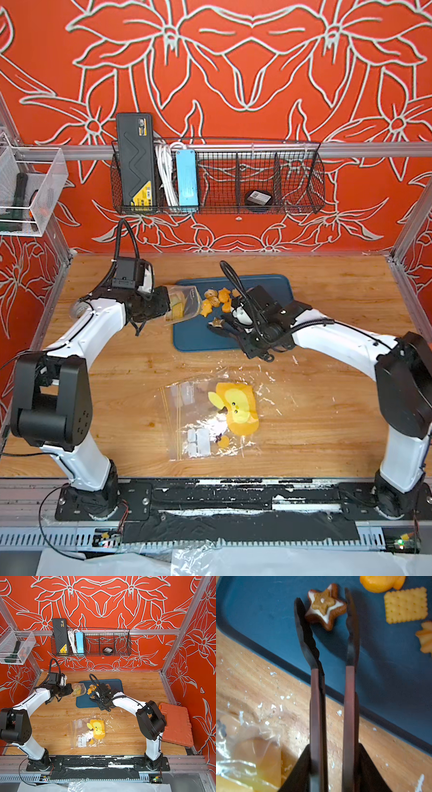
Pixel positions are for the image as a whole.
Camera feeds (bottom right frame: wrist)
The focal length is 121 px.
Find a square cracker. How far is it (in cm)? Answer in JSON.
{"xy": [406, 605], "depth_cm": 14.0}
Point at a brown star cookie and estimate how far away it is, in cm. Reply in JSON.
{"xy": [324, 606], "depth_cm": 13.8}
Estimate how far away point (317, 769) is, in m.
0.074
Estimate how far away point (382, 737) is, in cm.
16.2
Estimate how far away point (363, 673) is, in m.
0.155
